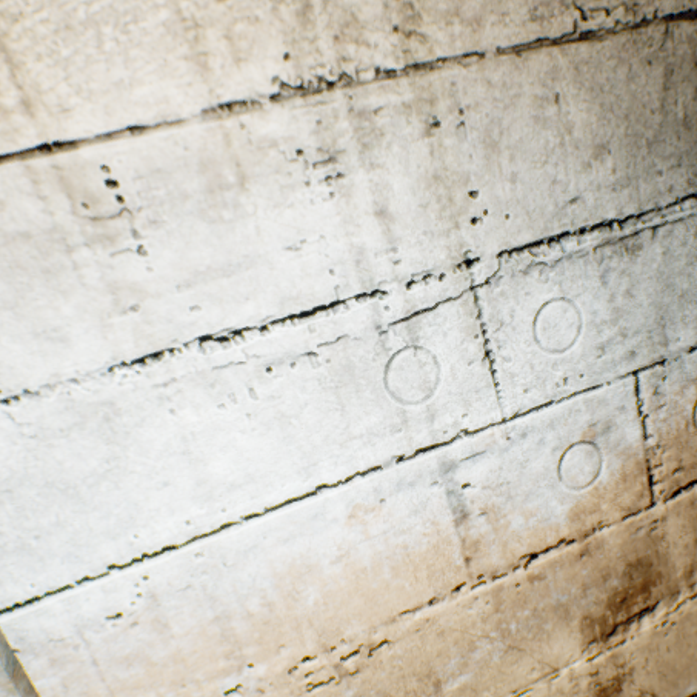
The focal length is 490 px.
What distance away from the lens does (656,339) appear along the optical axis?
3.39 ft

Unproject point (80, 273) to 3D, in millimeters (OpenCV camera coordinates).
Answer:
(-410, -114, 818)

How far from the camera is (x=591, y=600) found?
3.62 ft

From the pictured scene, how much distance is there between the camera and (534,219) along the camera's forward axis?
944 millimetres

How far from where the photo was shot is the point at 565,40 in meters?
0.89

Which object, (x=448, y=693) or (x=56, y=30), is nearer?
(x=56, y=30)

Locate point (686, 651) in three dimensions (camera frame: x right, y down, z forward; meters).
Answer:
(0.90, 0.81, 1.19)

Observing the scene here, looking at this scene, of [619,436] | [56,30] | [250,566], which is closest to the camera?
[56,30]

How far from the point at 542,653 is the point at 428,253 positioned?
3.18 feet

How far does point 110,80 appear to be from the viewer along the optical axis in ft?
2.52

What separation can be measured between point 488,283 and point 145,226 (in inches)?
23.9

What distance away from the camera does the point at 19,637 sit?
2.89 feet

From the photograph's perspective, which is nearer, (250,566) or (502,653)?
(250,566)

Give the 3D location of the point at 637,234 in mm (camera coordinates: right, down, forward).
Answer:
(610, -238, 989)

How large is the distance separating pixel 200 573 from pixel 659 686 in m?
1.22

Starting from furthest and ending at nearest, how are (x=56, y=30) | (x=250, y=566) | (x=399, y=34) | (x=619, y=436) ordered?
(x=619, y=436), (x=250, y=566), (x=399, y=34), (x=56, y=30)

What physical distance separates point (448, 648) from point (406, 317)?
74 centimetres

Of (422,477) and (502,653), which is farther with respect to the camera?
(502,653)

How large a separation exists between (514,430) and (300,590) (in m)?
0.54

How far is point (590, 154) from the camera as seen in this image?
0.94 metres

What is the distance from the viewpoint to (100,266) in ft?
2.70

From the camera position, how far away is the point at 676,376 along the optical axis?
3.47 feet

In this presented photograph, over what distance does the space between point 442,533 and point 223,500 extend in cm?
45
